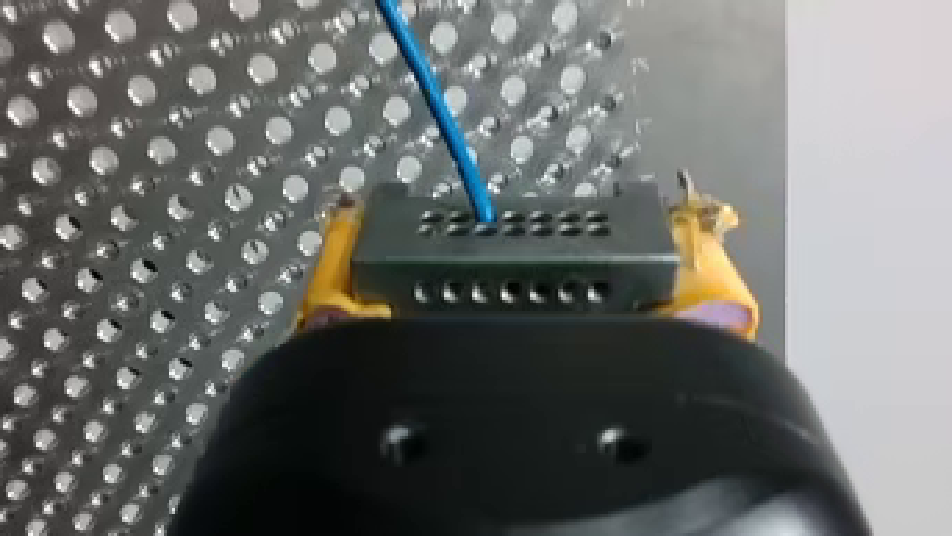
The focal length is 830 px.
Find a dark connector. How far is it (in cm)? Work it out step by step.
Location: (517, 259)
Edge pixels: (353, 249), (675, 249)
Apparent size = 675 − 353 = 322 px
Actual size ≈ 4.7 cm
Distance from the camera = focal length × actual size / apparent size = 830 × 4.7 / 322 = 12.1 cm
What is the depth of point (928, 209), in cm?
48.5
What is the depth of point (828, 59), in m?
0.41
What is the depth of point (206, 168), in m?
0.29
